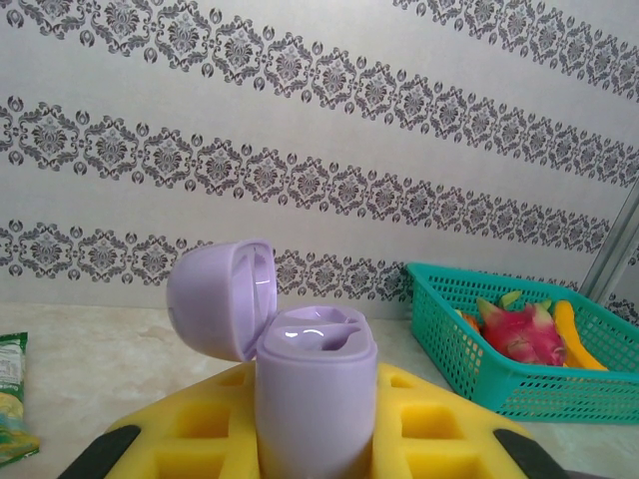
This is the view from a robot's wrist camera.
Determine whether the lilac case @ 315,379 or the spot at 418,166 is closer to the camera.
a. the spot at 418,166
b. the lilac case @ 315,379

b.

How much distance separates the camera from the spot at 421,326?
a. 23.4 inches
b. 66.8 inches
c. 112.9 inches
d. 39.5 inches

a.

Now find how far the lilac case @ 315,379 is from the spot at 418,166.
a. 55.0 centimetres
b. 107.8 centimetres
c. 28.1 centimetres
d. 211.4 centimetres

a.

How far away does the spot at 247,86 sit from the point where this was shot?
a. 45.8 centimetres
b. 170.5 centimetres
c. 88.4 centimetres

a.

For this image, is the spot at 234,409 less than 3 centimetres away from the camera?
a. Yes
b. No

b.

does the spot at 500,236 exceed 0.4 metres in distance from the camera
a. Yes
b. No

a.

